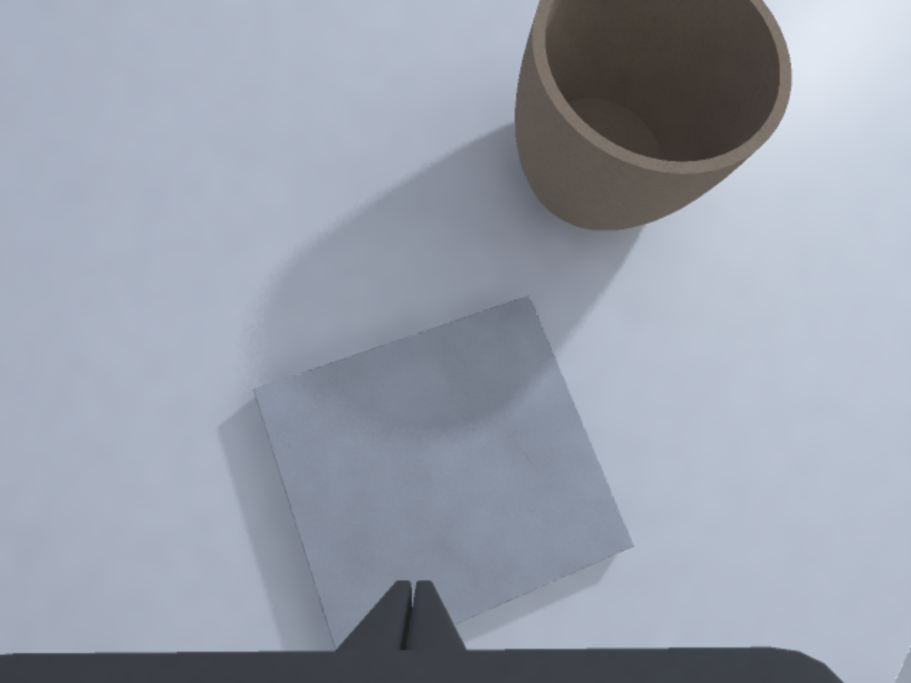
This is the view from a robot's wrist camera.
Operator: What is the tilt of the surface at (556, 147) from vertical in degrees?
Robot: 2
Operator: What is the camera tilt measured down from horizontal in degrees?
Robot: 75
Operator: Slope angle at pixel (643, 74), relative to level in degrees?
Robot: 74
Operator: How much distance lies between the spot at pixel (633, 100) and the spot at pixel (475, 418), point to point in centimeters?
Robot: 17
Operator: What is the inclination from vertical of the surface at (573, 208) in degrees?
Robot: 12
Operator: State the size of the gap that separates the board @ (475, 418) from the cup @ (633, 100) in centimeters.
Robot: 4
